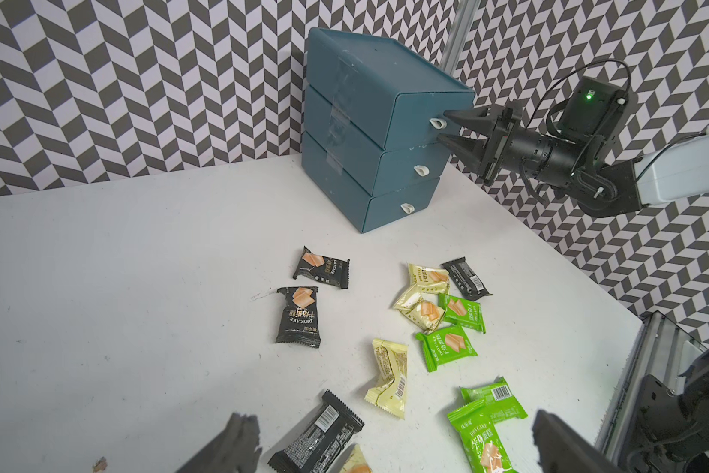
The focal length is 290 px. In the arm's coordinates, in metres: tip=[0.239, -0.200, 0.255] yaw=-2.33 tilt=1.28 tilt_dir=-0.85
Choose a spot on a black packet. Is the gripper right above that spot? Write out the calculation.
Black packet: at (327, 269)
Where the gripper would land: below the image
Gap right in the image ≈ -0.014 m
Gap up in the image ≈ 0.268 m
Image right, in the arm's axes = (cos(yaw), sin(yaw)) = (cos(-2.33), sin(-2.33)) = (-0.688, -0.725)
Image up, in the arm's axes = (-sin(yaw), cos(yaw)) = (0.725, -0.688)
Move = gap right × image right + gap up × image up = -0.014 × (-0.688, -0.725) + 0.268 × (0.725, -0.688) = (0.204, -0.174) m
Goal = tip + move = (0.239, -0.200) + (0.204, -0.174) = (0.443, -0.374) m
Distance to move = √(0.204² + (-0.174)²) = 0.268 m
Lined up (within 0.02 m)? 0.268 ≥ 0.02, so no
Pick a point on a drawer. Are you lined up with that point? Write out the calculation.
Drawer: at (384, 87)
Where the gripper would land: below the image
Gap right in the image ≈ 0.016 m
Gap up in the image ≈ 0.386 m
Image right, in the arm's axes = (cos(yaw), sin(yaw)) = (cos(-2.33), sin(-2.33)) = (-0.688, -0.725)
Image up, in the arm's axes = (-sin(yaw), cos(yaw)) = (0.725, -0.688)
Move = gap right × image right + gap up × image up = 0.016 × (-0.688, -0.725) + 0.386 × (0.725, -0.688) = (0.269, -0.277) m
Goal = tip + move = (0.239, -0.200) + (0.269, -0.277) = (0.508, -0.477) m
Distance to move = √(0.269² + (-0.277)²) = 0.386 m
Lined up (within 0.02 m)? 0.386 ≥ 0.02, so no
